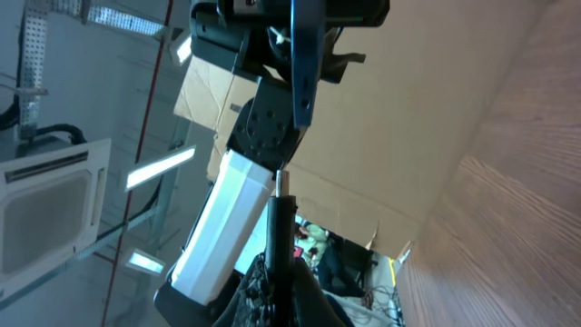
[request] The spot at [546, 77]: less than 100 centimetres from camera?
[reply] Yes.
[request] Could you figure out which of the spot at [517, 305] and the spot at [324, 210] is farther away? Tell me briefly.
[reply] The spot at [324, 210] lies farther out.
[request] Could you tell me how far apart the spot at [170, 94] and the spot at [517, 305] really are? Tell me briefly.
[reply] 332.7 centimetres
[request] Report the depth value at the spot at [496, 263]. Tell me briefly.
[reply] Roughly 51.3 centimetres from the viewpoint.
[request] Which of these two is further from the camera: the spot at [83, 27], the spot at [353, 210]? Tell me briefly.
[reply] The spot at [83, 27] lies farther out.
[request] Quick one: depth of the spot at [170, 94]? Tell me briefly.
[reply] Estimated at 318.3 centimetres.
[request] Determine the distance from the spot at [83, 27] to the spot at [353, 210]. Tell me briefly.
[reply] Close to 243.2 centimetres.
